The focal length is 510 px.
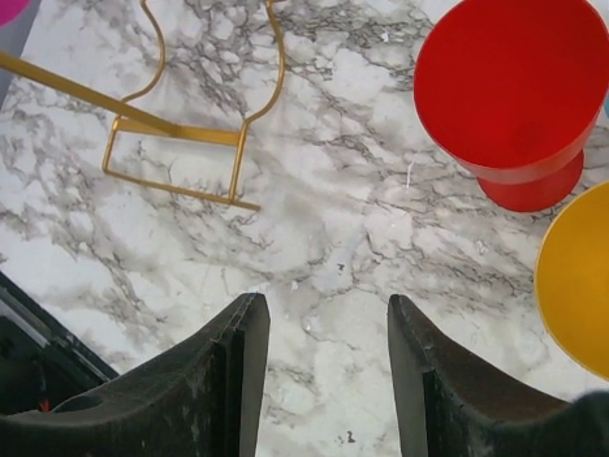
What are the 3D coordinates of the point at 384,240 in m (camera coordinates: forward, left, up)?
(0.409, -0.065, -0.009)

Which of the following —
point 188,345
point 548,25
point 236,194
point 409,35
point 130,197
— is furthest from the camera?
point 130,197

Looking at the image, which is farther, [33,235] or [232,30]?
[33,235]

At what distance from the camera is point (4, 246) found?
644 mm

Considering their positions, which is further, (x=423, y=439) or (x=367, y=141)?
(x=367, y=141)

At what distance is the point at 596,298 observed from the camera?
0.259 metres

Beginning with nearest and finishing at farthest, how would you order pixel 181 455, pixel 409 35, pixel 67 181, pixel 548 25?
pixel 181 455
pixel 548 25
pixel 409 35
pixel 67 181

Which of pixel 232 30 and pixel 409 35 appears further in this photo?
pixel 232 30

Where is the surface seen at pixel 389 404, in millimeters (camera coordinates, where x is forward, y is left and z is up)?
(392, -67, -138)

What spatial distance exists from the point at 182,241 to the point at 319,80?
0.665 feet

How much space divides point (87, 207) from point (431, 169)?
385 millimetres

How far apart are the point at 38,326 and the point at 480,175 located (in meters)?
0.547

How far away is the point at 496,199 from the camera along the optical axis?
36.7cm

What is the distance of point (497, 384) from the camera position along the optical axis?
7.7 cm

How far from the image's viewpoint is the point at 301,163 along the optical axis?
1.487 feet

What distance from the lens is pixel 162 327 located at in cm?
51.1

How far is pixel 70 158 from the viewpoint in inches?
23.66

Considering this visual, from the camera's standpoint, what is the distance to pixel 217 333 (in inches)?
4.31

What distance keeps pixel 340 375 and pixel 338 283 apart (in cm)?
7.6

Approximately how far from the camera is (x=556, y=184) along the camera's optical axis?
0.346 m

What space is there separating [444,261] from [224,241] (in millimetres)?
208

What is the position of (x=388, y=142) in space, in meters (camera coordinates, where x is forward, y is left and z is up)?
(0.416, -0.069, 0.070)

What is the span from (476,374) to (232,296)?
1.329ft
